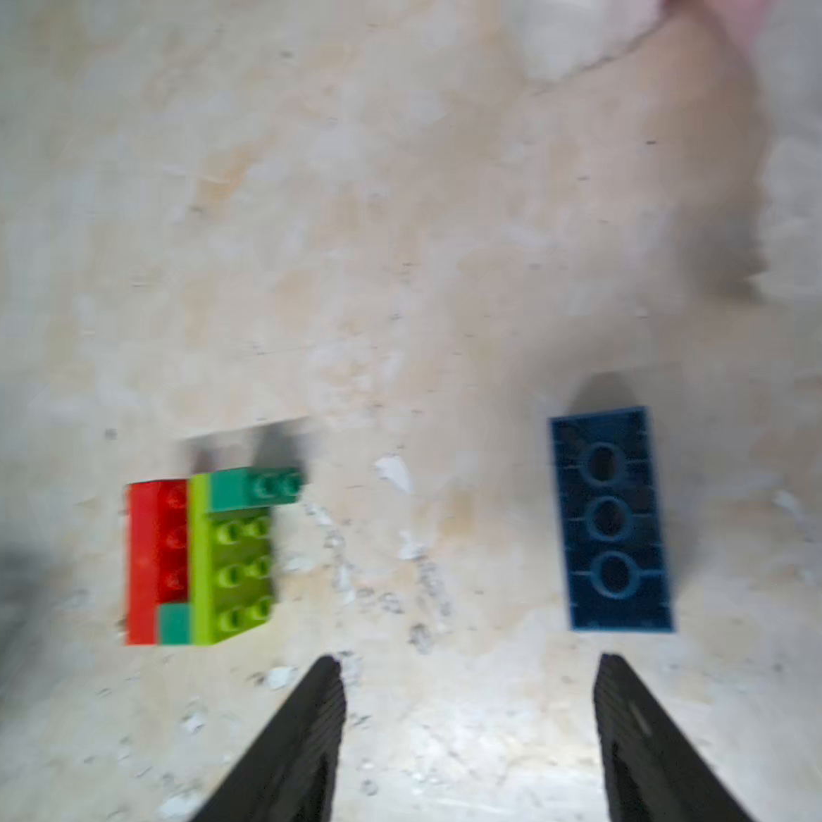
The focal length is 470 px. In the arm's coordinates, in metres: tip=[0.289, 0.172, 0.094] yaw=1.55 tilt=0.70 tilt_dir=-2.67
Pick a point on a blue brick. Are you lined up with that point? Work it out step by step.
Blue brick: pixel (611, 519)
Going straight down, the gripper lands at: (544, 591)
Offset right in the picture ≈ 0.024 m
Offset up in the picture ≈ 0.026 m
Picture right, in the arm's axes = (cos(yaw), sin(yaw)) = (cos(1.55), sin(1.55)) = (0.021, 1.000)
Picture up, in the arm's axes = (-sin(yaw), cos(yaw)) = (-1.000, 0.021)
Move = offset right × picture right + offset up × picture up = 0.024 × (0.021, 1.000) + 0.026 × (-1.000, 0.021) = (-0.025, 0.025) m
New position = tip + move = (0.289, 0.172) + (-0.025, 0.025) = (0.264, 0.197) m
Length of the move = √((-0.025)² + 0.025²) = 0.035 m
Lined up (within 0.02 m)? 0.035 ≥ 0.02, so no
